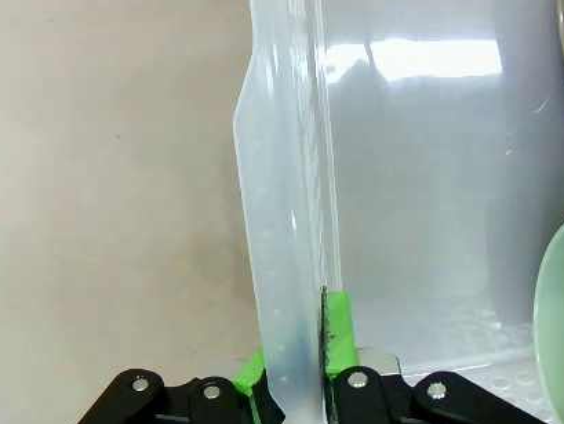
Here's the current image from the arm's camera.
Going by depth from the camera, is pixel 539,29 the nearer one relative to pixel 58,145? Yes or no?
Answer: Yes.
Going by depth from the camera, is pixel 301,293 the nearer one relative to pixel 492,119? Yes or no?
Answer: Yes.
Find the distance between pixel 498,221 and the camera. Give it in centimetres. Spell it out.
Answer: Nineteen centimetres.
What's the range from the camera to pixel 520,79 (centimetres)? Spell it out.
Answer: Seventeen centimetres.
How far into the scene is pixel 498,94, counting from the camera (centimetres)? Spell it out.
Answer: Seventeen centimetres.
